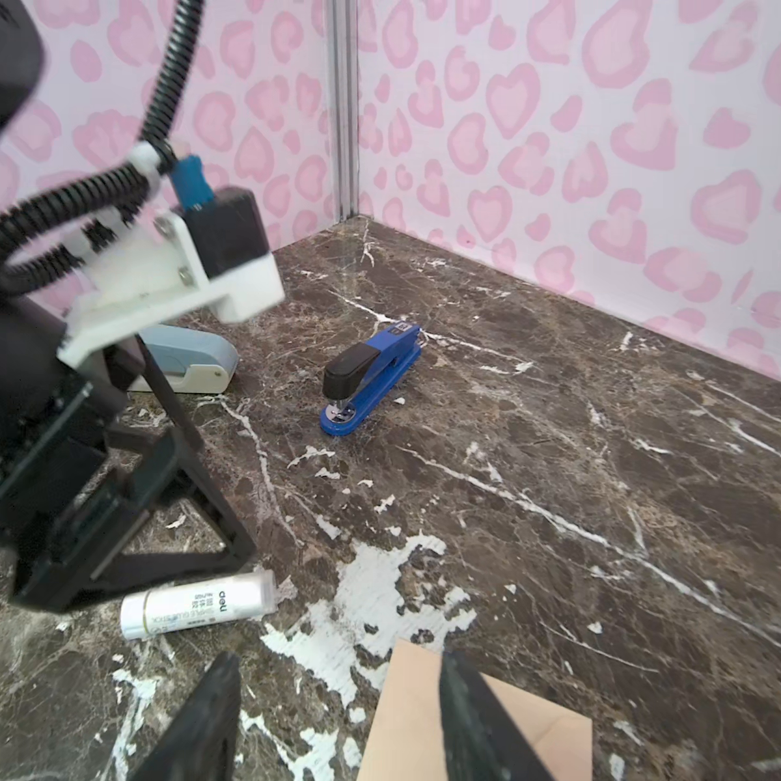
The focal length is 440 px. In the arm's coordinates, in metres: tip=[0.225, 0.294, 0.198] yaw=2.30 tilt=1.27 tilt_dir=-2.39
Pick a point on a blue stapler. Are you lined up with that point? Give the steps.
Blue stapler: pixel (368, 378)
Going straight down, the gripper lands at: (357, 779)
Gap right in the image ≈ 0.023 m
Gap up in the image ≈ 0.275 m
Image right, in the arm's axes = (cos(yaw), sin(yaw)) = (cos(2.30), sin(2.30)) = (-0.666, 0.746)
Image up, in the arm's axes = (-sin(yaw), cos(yaw)) = (-0.746, -0.666)
Move = gap right · image right + gap up · image up = 0.023 · (-0.666, 0.746) + 0.275 · (-0.746, -0.666) = (-0.220, -0.166) m
Goal = tip + move = (0.225, 0.294) + (-0.220, -0.166) = (0.005, 0.128) m
Length of the move = √((-0.220)² + (-0.166)²) = 0.276 m
Lined up (within 0.02 m)? 0.276 ≥ 0.02, so no
